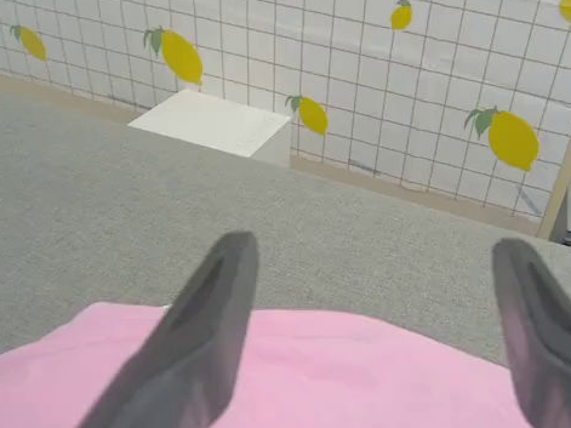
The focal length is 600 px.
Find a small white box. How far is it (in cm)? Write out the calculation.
Location: (221, 124)
Edge pixels: (154, 107), (290, 142)
Apparent size = sqrt((290 - 154)^2 + (142 - 107)^2) = 140 px
Real size ≈ 24.7 cm
Distance = focal length * real size / apparent size = 600 * 24.7 / 140 = 105.9 cm
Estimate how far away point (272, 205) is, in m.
0.449
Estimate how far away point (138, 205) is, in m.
0.427
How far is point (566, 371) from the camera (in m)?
0.078
